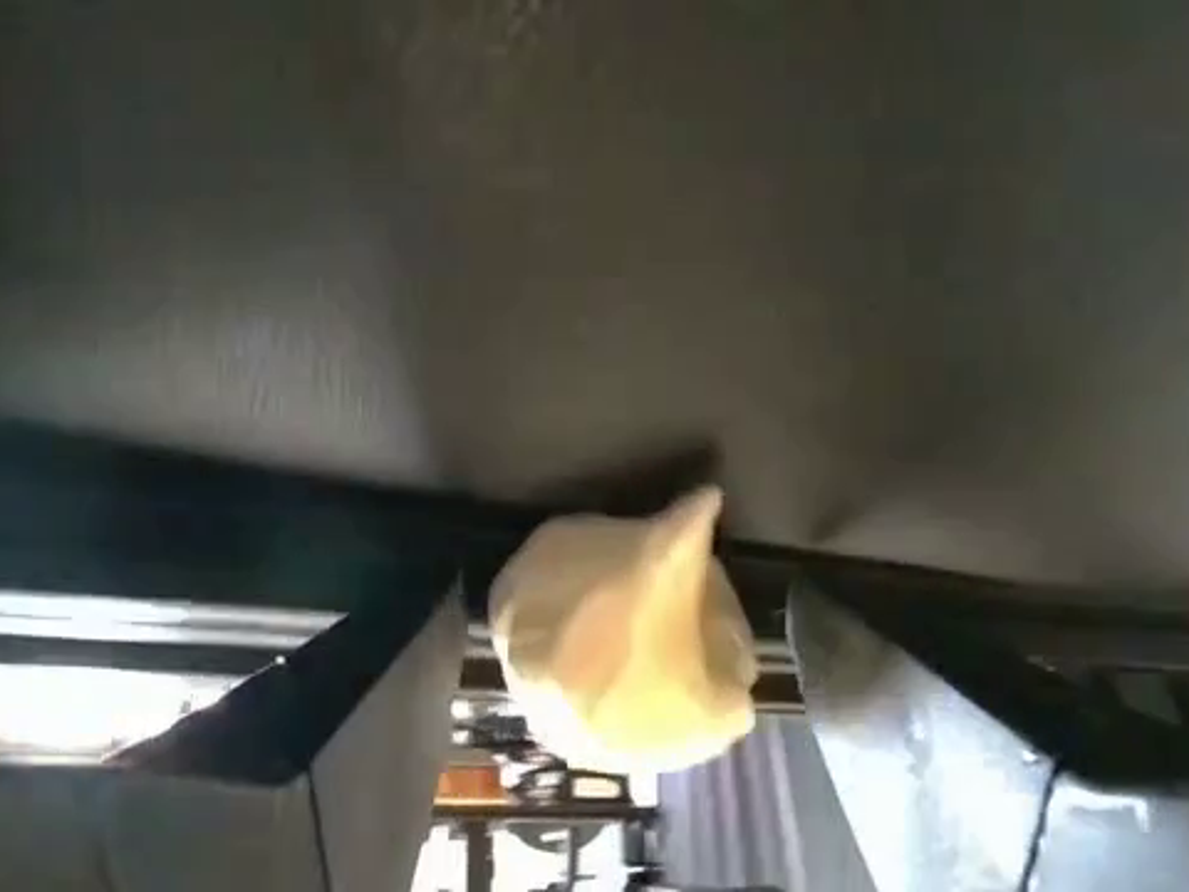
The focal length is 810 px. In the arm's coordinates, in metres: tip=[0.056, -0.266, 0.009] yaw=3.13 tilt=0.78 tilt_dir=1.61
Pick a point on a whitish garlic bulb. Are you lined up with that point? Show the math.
Whitish garlic bulb: at (620, 630)
Where the gripper would land, going straight down: (628, 595)
Error right in the image ~ -0.002 m
Error up in the image ~ 0.014 m (as if seen from straight overhead; perspective puts the point's pixel below the landing spot)
Image right, in the arm's axes = (cos(yaw), sin(yaw)) = (cos(3.13), sin(3.13)) = (-1.000, 0.012)
Image up, in the arm's axes = (-sin(yaw), cos(yaw)) = (-0.012, -1.000)
Move = error right * image right + error up * image up = -0.002 * (-1.000, 0.012) + 0.014 * (-0.012, -1.000) = (0.002, -0.014) m
Target = tip + move = (0.056, -0.266) + (0.002, -0.014) = (0.058, -0.280) m
Distance to move = sqrt(0.002**2 + (-0.014)**2) = 0.014 m
Lined up (within 0.02 m)? 0.014 < 0.02, so yes
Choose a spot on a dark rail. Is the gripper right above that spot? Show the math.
Dark rail: at (152, 496)
Where the gripper would land, going straight down: (628, 595)
Error right in the image ~ -0.059 m
Error up in the image ~ 0.015 m
Image right, in the arm's axes = (cos(yaw), sin(yaw)) = (cos(3.13), sin(3.13)) = (-1.000, 0.012)
Image up, in the arm's axes = (-sin(yaw), cos(yaw)) = (-0.012, -1.000)
Move = error right * image right + error up * image up = -0.059 * (-1.000, 0.012) + 0.015 * (-0.012, -1.000) = (0.059, -0.016) m
Target = tip + move = (0.056, -0.266) + (0.059, -0.016) = (0.115, -0.282) m
Distance to move = sqrt(0.059**2 + (-0.016)**2) = 0.061 m
Lined up (within 0.02 m)? 0.061 >= 0.02, so no
